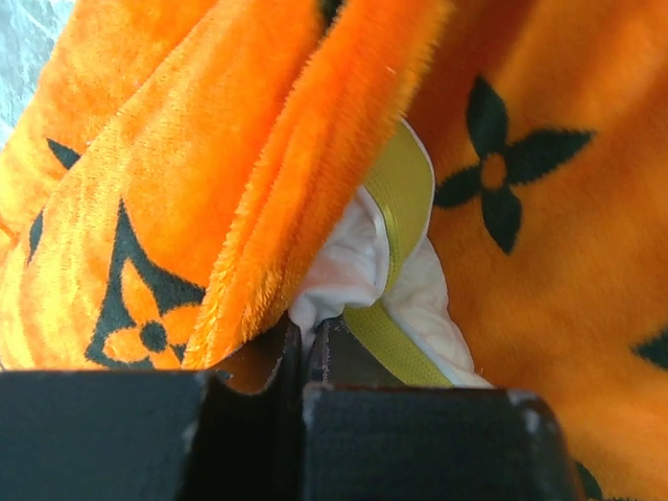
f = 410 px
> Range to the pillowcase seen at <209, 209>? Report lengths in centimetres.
13.1
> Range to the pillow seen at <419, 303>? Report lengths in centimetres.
13.5
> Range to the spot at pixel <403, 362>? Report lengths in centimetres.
12.6
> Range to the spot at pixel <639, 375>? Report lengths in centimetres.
12.1
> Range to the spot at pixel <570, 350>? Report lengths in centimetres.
12.9
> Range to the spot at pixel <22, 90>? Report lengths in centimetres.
29.5
